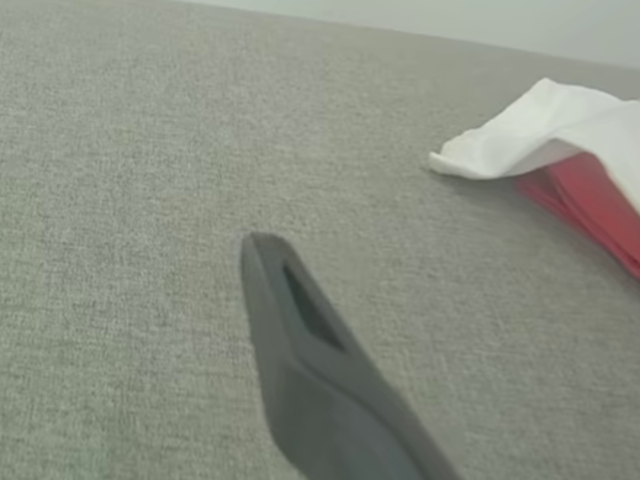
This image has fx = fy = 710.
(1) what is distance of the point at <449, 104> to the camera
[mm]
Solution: 375 millimetres.
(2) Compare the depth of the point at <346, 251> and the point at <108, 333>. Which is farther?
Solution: The point at <346, 251>.
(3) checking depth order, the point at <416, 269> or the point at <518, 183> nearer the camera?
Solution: The point at <416, 269>.
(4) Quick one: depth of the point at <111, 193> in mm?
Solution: 243 millimetres.
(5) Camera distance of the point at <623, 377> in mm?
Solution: 252 millimetres.
